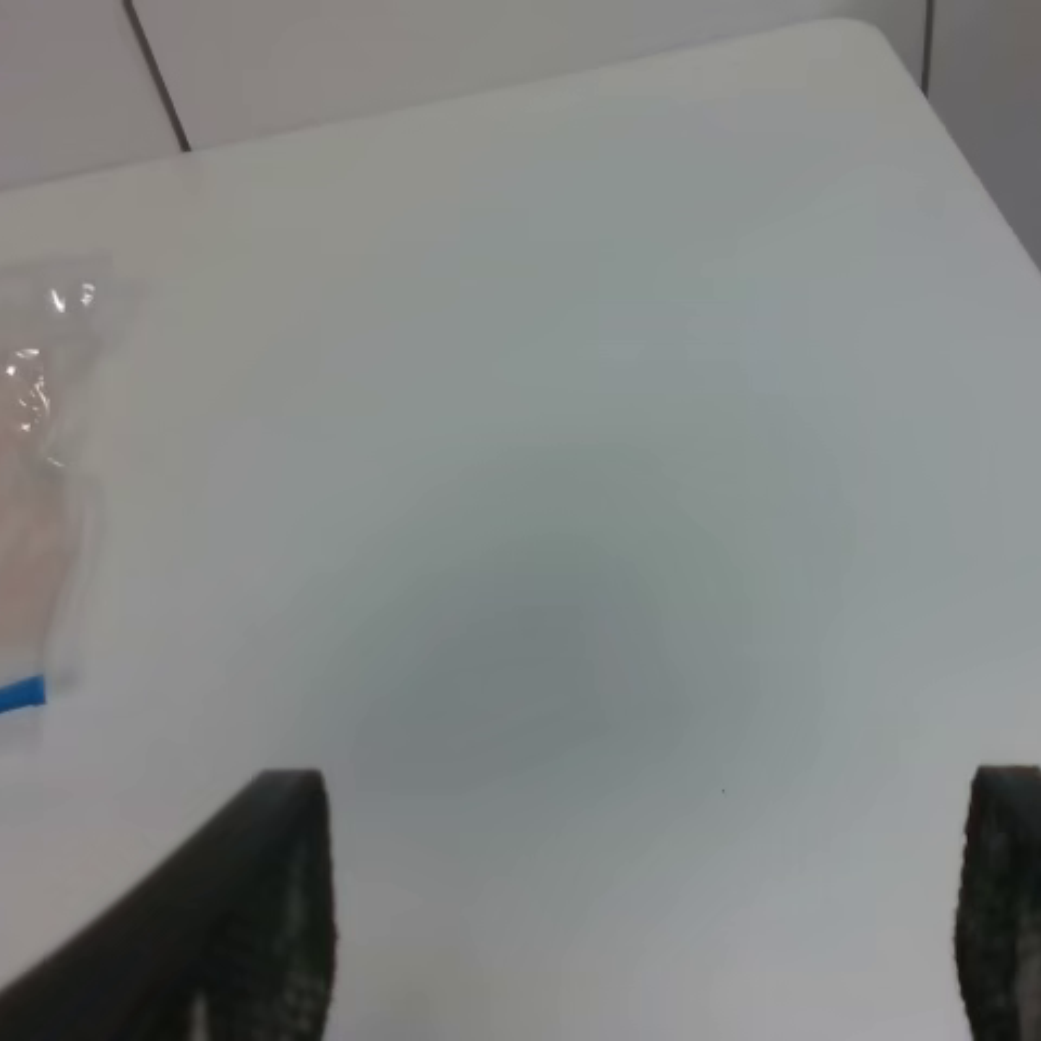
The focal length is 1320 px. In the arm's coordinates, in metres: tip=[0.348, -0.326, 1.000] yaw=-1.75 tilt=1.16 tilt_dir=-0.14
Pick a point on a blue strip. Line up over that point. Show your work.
Blue strip: pixel (27, 692)
Going straight down, the gripper lands: below the image
Gap right in the image ≈ -0.202 m
Gap up in the image ≈ 0.201 m
Image right, in the arm's axes = (cos(yaw), sin(yaw)) = (cos(-1.75), sin(-1.75)) = (-0.178, -0.984)
Image up, in the arm's axes = (-sin(yaw), cos(yaw)) = (0.984, -0.178)
Move = gap right × image right + gap up × image up = -0.202 × (-0.178, -0.984) + 0.201 × (0.984, -0.178) = (0.234, 0.163) m
Goal = tip + move = (0.348, -0.326) + (0.234, 0.163) = (0.582, -0.163) m
Distance to move = √(0.234² + 0.163²) = 0.285 m
Lined up to begin with (within 0.02 m)? 0.285 ≥ 0.02, so no
